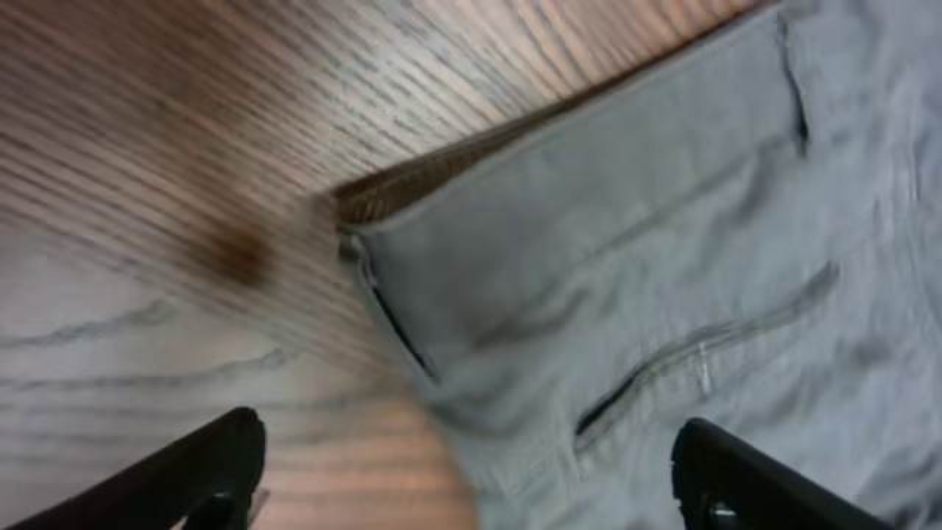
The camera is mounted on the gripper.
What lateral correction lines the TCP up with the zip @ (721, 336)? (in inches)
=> 3.9 inches right
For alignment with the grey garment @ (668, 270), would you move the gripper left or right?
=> right
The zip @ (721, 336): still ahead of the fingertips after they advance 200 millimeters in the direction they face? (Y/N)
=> N
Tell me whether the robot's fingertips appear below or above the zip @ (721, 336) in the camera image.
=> below
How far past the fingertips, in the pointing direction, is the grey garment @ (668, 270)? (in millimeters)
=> about 78 millimeters
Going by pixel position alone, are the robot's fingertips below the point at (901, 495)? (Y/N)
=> N
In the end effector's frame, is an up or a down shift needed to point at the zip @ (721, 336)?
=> down
